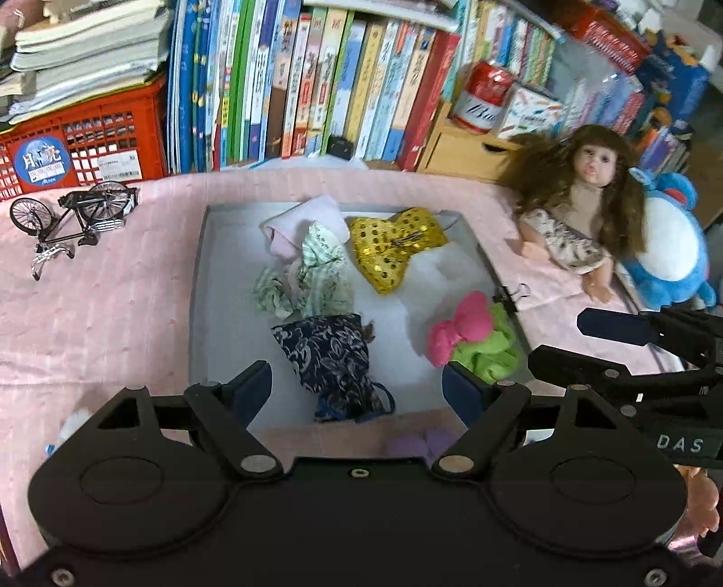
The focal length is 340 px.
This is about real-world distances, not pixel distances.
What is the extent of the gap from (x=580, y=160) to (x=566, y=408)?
47.0 centimetres

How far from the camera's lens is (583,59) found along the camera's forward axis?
14.46 inches

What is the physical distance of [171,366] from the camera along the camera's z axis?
239 millimetres

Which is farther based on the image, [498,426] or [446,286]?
[446,286]

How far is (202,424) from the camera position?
0.070 metres

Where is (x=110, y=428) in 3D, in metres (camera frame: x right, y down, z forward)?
(-0.065, 0.037, 0.064)

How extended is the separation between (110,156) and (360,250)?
0.333 metres

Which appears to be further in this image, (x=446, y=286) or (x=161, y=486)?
(x=446, y=286)

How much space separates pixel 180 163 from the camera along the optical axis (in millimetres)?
380

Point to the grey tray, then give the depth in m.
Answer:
(201, 289), 0.272 m

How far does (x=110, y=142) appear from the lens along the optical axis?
0.298m

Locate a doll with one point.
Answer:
[583, 221]

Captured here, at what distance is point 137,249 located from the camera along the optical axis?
0.298 metres

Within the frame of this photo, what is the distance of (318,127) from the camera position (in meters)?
0.440

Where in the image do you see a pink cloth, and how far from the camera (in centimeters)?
(289, 228), 31.4 centimeters

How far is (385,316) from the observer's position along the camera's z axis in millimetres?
315

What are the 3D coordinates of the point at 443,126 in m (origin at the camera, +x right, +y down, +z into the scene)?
(0.123, -0.233, 0.448)

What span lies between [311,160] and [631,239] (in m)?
0.500

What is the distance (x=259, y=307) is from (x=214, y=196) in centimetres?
17.1

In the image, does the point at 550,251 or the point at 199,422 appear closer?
the point at 199,422
